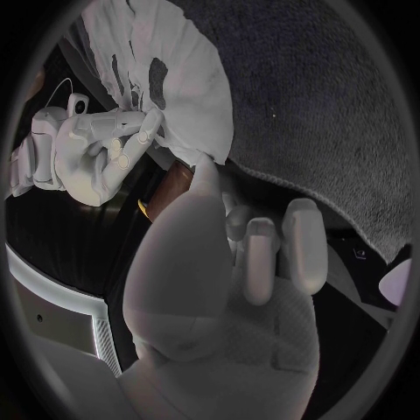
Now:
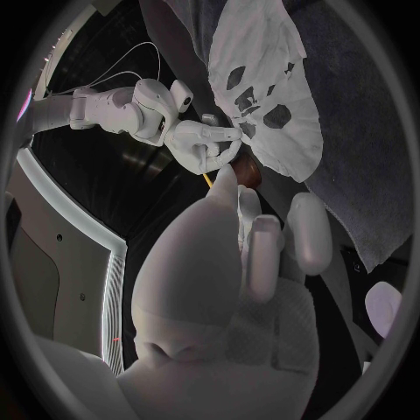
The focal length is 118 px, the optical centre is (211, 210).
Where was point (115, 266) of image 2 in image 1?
[101, 329]
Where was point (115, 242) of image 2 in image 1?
[94, 305]
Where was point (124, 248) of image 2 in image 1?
[104, 307]
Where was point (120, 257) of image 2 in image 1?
[102, 318]
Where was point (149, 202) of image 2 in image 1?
[115, 249]
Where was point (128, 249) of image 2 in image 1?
[108, 307]
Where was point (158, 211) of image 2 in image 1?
[126, 255]
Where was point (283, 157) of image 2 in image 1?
[194, 140]
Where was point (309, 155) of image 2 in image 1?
[212, 103]
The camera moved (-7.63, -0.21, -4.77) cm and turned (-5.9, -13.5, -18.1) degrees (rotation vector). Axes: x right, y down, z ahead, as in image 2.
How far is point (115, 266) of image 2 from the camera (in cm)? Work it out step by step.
Match in image 1: (101, 329)
Lens distortion: too large to triangulate
Estimated depth ≈ 114.4 cm
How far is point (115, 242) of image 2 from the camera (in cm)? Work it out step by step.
Match in image 1: (94, 305)
Lens distortion: too large to triangulate
Estimated depth ≈ 121.5 cm
